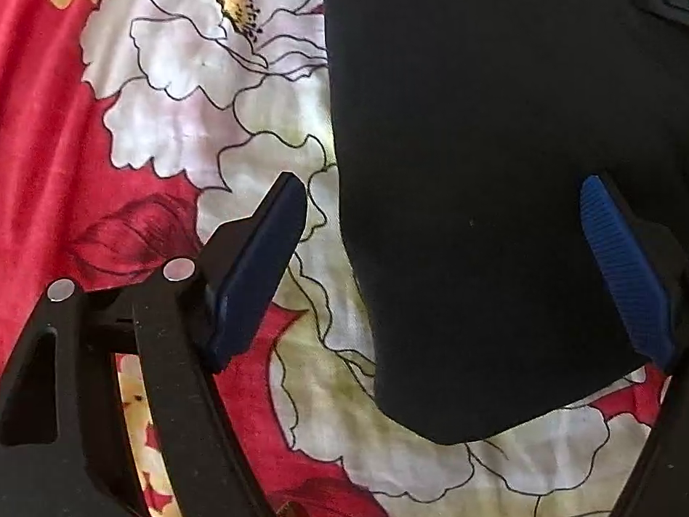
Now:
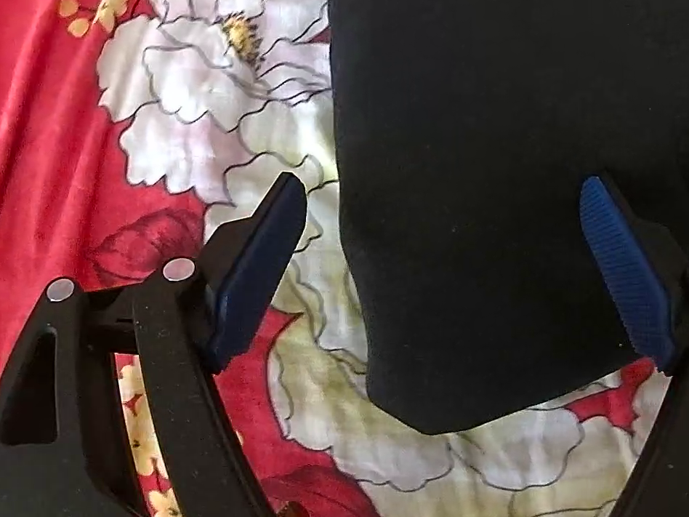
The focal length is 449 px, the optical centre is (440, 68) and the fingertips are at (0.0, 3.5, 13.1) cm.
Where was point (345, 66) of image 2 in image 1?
[338, 53]
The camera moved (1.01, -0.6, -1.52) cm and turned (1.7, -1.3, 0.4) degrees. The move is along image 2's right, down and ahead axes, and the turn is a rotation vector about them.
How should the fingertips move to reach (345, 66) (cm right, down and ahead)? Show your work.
Match in image 1: (338, 53)
Lens distortion: small
Corrected for the turn = (338, 53) rotated by (-1.7, 1.3, -0.4) degrees = (349, 67)
Disparity in x = 349 − 345 = 4 px, too small to triangulate
Estimated depth ≈ 15.1 cm
Right of the camera = (x − centre x) × depth / focal length = (345 − 440) × 15.1 / 449 = -3.2 cm
Down from the camera = (y − centre y) × depth / focal length = (66 − 68) × 15.1 / 449 = -0.1 cm
Offset = (right, down, depth) − fingertips = (-3.2, -0.1, 15.1) − (0.0, 3.5, 13.1) = (-3.2, -3.6, 2.0) cm
Would the fingertips close on that exact spot? no
